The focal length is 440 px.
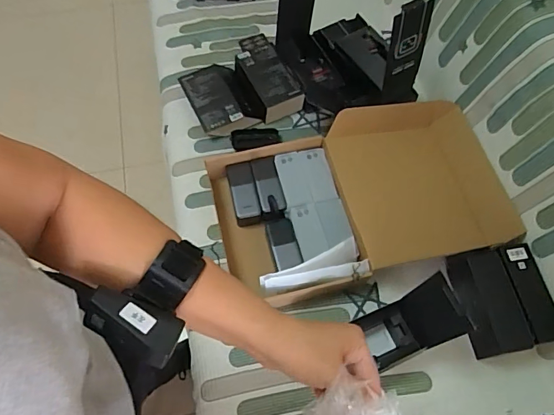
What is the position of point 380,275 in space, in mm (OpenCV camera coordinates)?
(212, 141, 896)

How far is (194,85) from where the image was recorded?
107.0cm

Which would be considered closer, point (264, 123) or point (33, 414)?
point (33, 414)

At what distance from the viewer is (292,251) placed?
2.883ft

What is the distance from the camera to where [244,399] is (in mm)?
802

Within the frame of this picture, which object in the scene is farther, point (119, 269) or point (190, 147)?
point (190, 147)

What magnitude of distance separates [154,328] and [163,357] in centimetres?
2.1

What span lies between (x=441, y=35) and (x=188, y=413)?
115.9cm

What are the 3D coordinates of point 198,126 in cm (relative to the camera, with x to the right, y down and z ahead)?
(-19.0, -19.4, 105.0)

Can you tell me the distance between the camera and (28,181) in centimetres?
29.3

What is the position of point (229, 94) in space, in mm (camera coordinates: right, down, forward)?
(-116, -274, 1058)

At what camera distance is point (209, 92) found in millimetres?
1069

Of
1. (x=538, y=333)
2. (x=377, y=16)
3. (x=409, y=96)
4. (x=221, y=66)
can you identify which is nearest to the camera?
(x=538, y=333)

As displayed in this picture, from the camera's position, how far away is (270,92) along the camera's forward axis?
102.9 cm

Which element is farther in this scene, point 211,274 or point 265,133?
point 265,133

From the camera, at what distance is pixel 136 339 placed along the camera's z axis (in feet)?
1.00

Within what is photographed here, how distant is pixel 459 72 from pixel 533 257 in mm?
438

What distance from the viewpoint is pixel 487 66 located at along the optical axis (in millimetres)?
902

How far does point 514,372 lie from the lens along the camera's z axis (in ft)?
2.71

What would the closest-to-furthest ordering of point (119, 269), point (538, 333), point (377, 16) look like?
1. point (119, 269)
2. point (538, 333)
3. point (377, 16)

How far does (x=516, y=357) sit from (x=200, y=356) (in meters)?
0.61

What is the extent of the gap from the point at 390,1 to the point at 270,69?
46.7 centimetres

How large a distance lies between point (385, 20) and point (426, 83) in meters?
0.30
